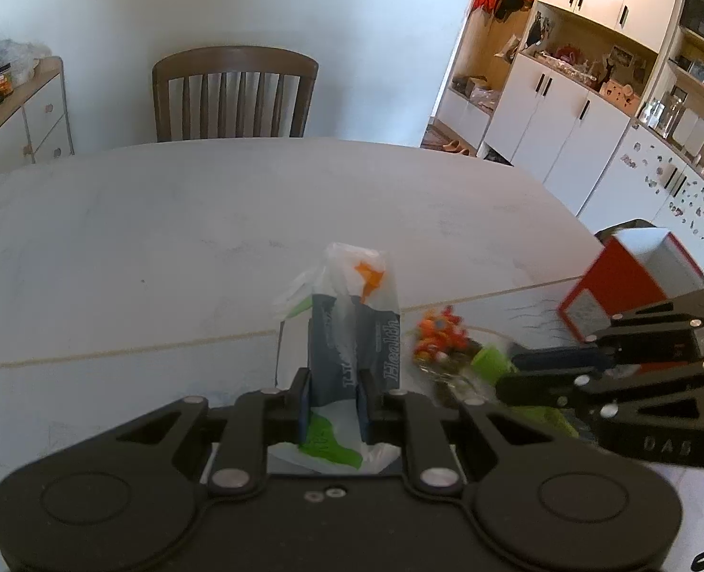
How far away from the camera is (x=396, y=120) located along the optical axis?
1.237 meters

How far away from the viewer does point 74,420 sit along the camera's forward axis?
160 millimetres

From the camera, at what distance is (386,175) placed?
1.434ft

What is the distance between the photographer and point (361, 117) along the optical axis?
1.182m

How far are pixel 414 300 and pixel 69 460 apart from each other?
10.84 inches

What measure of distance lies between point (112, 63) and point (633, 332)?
119.2cm

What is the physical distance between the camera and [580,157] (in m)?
1.747

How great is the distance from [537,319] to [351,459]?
0.867 feet

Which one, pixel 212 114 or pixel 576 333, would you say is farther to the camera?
pixel 212 114

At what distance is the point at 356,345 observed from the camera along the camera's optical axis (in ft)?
0.483

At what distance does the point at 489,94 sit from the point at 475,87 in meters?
0.128

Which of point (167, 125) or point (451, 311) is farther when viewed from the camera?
point (167, 125)

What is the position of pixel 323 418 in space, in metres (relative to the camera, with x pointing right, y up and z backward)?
(-0.012, -0.054, -0.138)

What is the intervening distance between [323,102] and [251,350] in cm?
108.3

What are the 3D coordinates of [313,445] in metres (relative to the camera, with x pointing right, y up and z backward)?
(-0.016, -0.066, -0.135)

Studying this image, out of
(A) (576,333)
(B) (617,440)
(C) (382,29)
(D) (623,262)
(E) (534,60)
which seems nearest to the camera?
(B) (617,440)

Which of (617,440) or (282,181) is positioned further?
(282,181)

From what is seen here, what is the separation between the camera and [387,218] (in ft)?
1.219

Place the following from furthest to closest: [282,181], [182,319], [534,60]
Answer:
[534,60]
[282,181]
[182,319]

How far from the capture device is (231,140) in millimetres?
418

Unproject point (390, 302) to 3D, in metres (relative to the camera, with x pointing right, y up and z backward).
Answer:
(0.018, -0.008, -0.164)

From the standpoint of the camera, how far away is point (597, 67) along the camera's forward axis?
1.631 metres

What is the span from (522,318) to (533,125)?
230.3 cm
